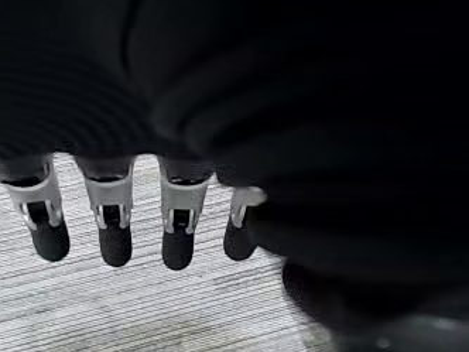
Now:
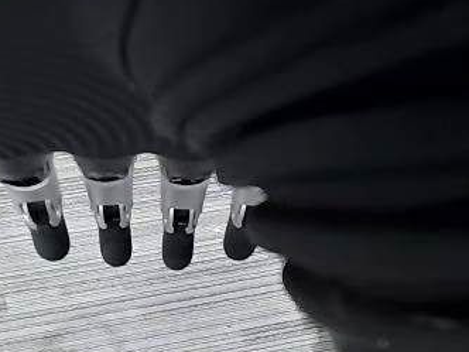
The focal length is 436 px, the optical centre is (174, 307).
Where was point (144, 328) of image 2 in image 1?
[117, 283]
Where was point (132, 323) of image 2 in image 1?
[104, 279]
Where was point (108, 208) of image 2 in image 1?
on the gripper
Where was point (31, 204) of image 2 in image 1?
on the gripper
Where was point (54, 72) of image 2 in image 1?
on the gripper
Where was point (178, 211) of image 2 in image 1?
on the gripper
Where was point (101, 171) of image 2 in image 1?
on the gripper
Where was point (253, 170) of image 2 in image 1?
on the gripper
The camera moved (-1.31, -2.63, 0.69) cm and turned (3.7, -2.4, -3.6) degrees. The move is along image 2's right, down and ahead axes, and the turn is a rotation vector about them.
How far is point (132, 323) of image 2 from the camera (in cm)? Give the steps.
Same point in image 1: (104, 279)
Lens distortion: small
Corrected for the turn = (104, 279) rotated by (-3.7, 2.4, 3.6) degrees = (124, 304)
Parallax in y = 304 - 323 = -19 px
Pixels from centre = 304 - 307 = -3 px
Depth = (focal length * move down - pixels from centre * move ahead) / parallax = (436 * (-2.63) - (-3) * 0.69) / (-19) = (-1146.68 - (-2.07)) / (-19) = -1144.61 / (-19) = 60.2 cm
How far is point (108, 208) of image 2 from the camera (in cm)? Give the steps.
Same point in image 1: it moves with the camera, so can't triangulate
Estimated depth ~ 18.7 cm
